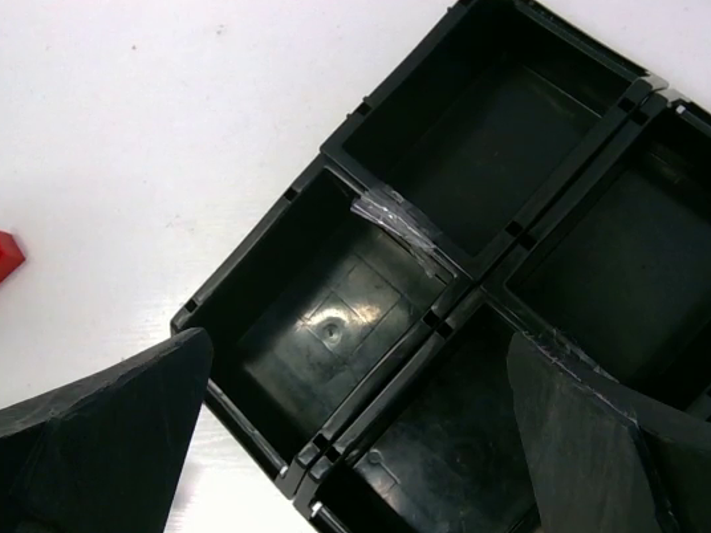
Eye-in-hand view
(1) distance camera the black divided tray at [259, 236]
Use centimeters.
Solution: About 30.7 cm.
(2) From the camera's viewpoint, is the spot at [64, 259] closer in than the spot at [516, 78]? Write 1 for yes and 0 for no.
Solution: 0
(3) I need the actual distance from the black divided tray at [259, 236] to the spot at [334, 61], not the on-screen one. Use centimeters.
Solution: About 17.9 cm.
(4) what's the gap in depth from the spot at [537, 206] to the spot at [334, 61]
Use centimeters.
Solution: About 14.4 cm.
